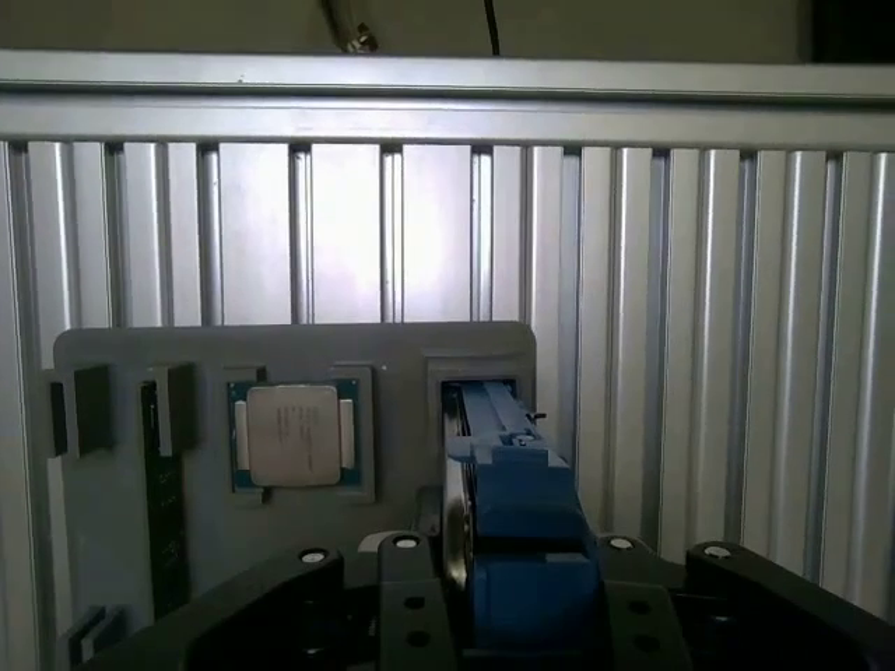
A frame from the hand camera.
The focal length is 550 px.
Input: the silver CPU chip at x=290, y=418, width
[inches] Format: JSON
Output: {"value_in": 1.4}
